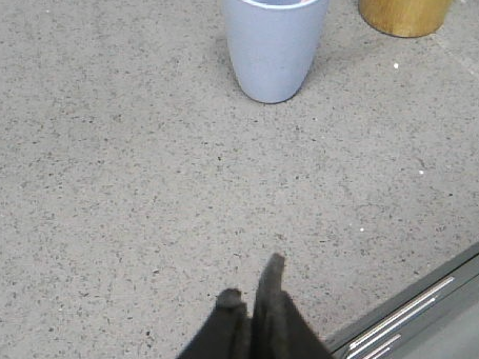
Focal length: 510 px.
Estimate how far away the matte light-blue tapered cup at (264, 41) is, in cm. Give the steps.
Physical size ~ 6.6 cm
Edge pixels: (227, 41), (318, 41)
Apparent size = 318 - 227 = 91 px
Distance = focal length * physical size / apparent size = 510 * 6.6 / 91 = 37.0 cm
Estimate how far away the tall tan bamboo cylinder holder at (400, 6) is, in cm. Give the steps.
Physical size ~ 7.7 cm
Edge pixels: (359, 8), (447, 8)
Apparent size = 447 - 359 = 88 px
Distance = focal length * physical size / apparent size = 510 * 7.7 / 88 = 44.6 cm
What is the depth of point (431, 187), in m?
0.391
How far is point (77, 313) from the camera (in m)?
0.335
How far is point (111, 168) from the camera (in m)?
0.392
